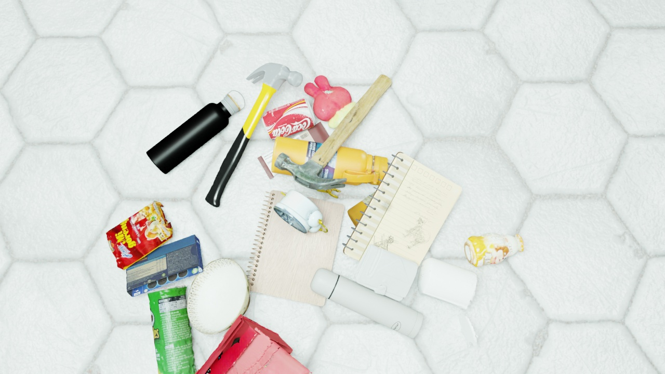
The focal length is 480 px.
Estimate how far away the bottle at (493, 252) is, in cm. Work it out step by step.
Edge pixels: (464, 252), (523, 245)
True span parallel to the image plane: about 11.9 cm
Span in the image = sqrt((523 - 464)^2 + (252 - 245)^2) = 59 px
Depth = focal length * true span / span in the image = 480 * 11.9 / 59 = 96.8 cm
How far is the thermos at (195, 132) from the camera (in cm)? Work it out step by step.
Edge pixels: (154, 164), (242, 95)
True span parallel to the image plane: about 23.7 cm
Span in the image = sqrt((242 - 154)^2 + (164 - 95)^2) = 112 px
Depth = focal length * true span / span in the image = 480 * 23.7 / 112 = 101.6 cm
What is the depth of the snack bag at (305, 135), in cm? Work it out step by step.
Edge pixels: (263, 169), (325, 129)
True span parallel to the image plane: about 15.8 cm
Span in the image = sqrt((325 - 263)^2 + (169 - 129)^2) = 74 px
Depth = focal length * true span / span in the image = 480 * 15.8 / 74 = 102.5 cm
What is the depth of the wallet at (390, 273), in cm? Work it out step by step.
Edge pixels: (358, 261), (412, 284)
True span parallel to the image plane: about 11.2 cm
Span in the image = sqrt((412 - 358)^2 + (284 - 261)^2) = 59 px
Depth = focal length * true span / span in the image = 480 * 11.2 / 59 = 91.1 cm
